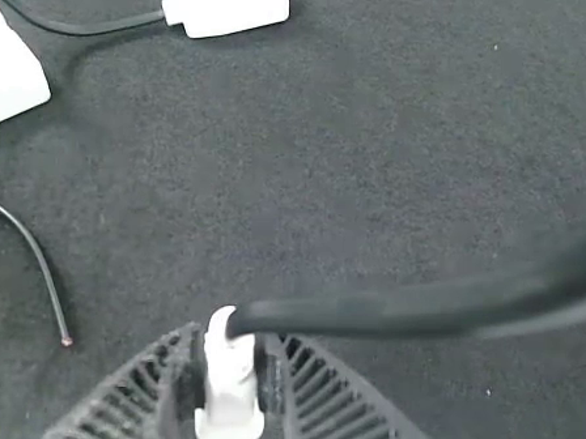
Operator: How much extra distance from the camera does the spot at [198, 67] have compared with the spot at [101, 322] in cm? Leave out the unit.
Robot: 5.7
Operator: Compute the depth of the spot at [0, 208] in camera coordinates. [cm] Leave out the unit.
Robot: 22.2
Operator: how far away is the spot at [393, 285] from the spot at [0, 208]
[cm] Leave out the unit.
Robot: 15.0
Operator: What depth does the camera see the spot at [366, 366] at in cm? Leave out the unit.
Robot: 20.1
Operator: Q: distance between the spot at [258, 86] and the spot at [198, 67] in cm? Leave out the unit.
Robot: 2.9
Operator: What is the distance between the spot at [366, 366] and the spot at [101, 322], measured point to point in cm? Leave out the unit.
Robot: 9.3
